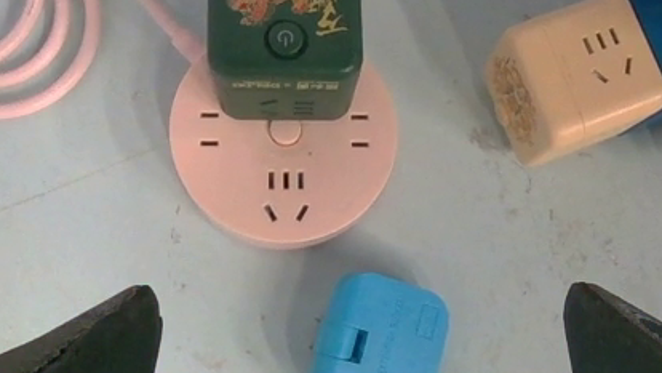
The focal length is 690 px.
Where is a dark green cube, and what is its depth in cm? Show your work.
Location: (285, 2)
Endpoints: (208, 27), (360, 27)
Size in the image = 360 - 208 = 152 px
Physical size: about 5.5 cm
Distance = focal length * physical size / size in the image = 690 * 5.5 / 152 = 25.0 cm
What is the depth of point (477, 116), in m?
0.35
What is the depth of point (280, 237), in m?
0.30
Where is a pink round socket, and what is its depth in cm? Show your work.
Location: (285, 178)
Endpoints: (173, 155), (393, 157)
Size in the image = sqrt((393 - 173)^2 + (157 - 155)^2) = 220 px
Physical size: about 9.6 cm
Distance = focal length * physical size / size in the image = 690 * 9.6 / 220 = 30.1 cm
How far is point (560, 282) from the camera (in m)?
0.34
